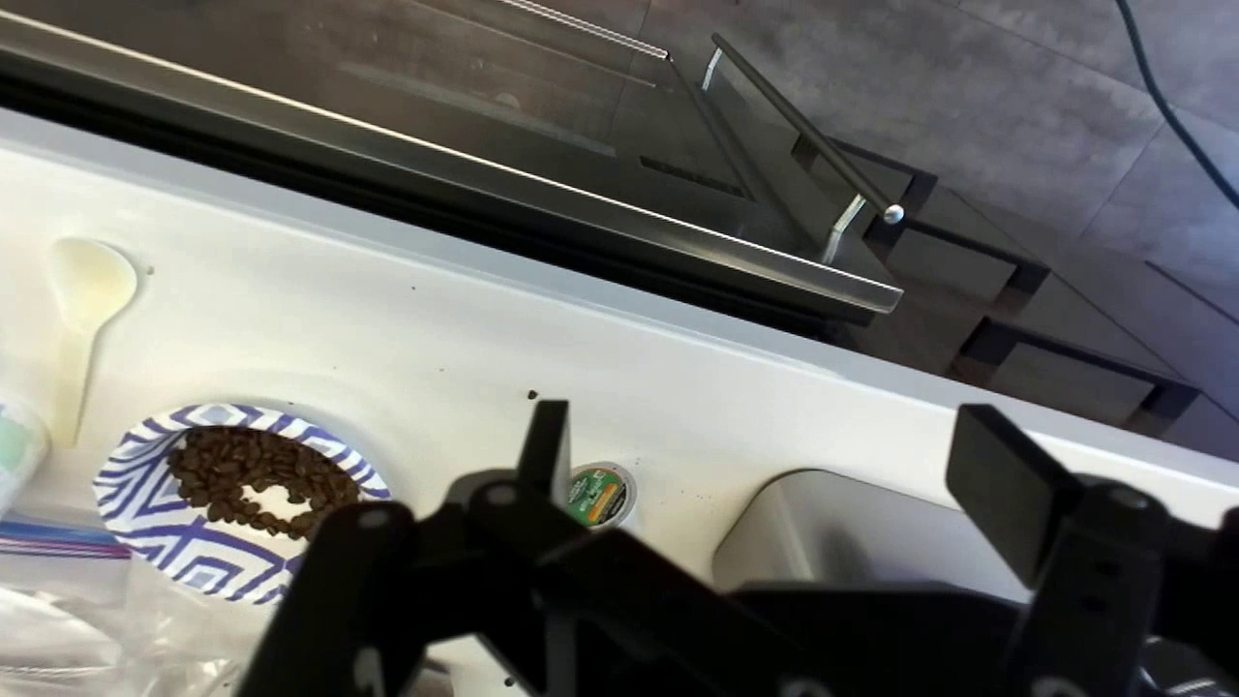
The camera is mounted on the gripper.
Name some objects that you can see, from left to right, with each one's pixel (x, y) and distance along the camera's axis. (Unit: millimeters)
- white plastic cup: [23, 436]; 369 mm
- clear plastic bag: [78, 616]; 431 mm
- white plastic spoon: [91, 282]; 336 mm
- patterned paper bowl: [138, 500]; 385 mm
- coffee beans: [213, 466]; 402 mm

